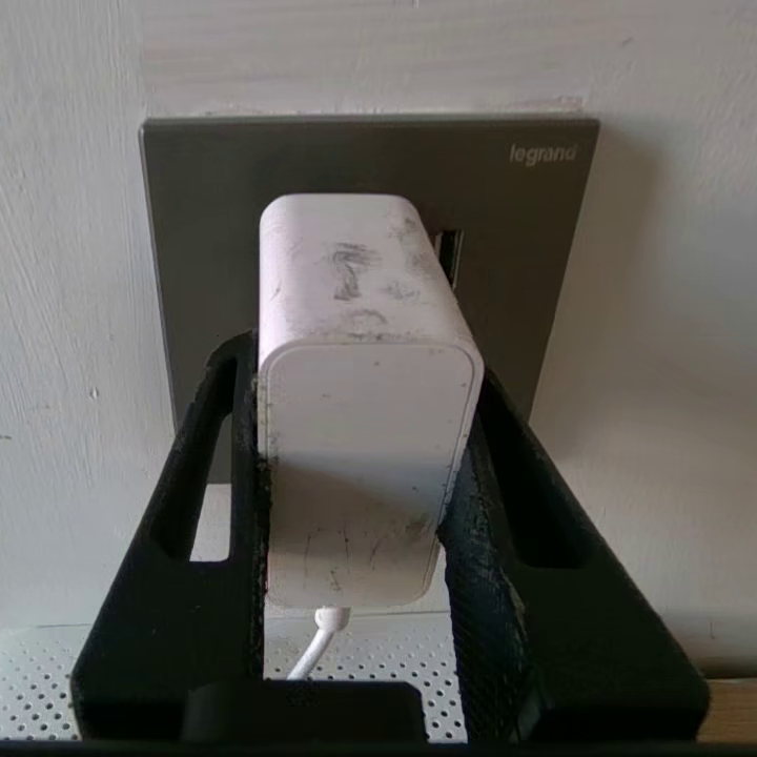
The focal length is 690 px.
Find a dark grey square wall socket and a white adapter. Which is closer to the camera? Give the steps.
Dark grey square wall socket: pixel (489, 175), depth: about 13.5 cm
White adapter: pixel (367, 350), depth: about 8.9 cm
Depths: 8.9 < 13.5
Answer: white adapter
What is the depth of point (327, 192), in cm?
13.5
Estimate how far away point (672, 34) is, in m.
0.132
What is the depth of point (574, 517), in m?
0.085
